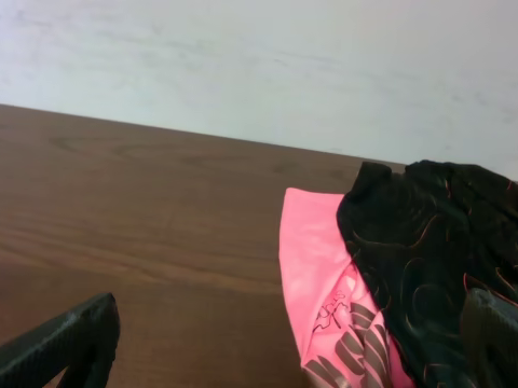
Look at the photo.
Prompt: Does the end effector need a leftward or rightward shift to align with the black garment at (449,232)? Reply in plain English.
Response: From the hand's current position, the black garment is to the right.

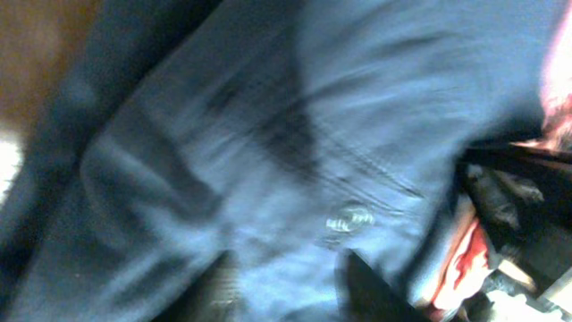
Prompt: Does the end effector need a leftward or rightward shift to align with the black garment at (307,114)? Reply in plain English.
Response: From the hand's current position, the black garment is to the right.

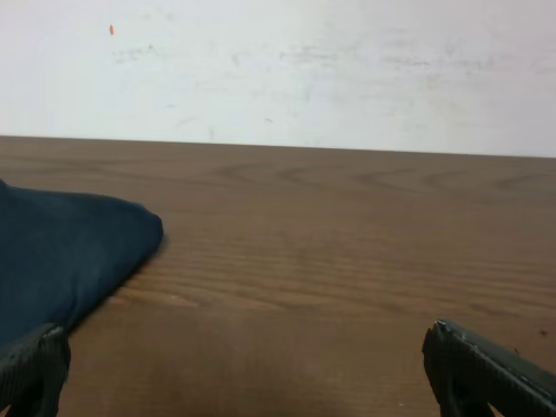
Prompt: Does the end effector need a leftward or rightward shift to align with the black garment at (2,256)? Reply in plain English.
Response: From the hand's current position, the black garment is to the left.

